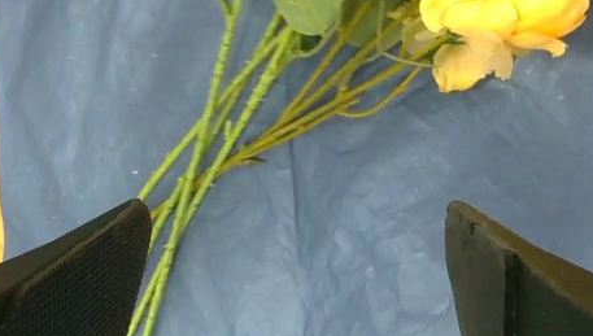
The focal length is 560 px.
Pixel (479, 317) appears at a camera distance of 0.119m.
The range from the camera to pixel (243, 321) is 0.350m.
The camera is separated from pixel (540, 81) by 0.255m.
The camera's distance to pixel (190, 245) is greater than its distance to pixel (443, 308) by 0.082m.
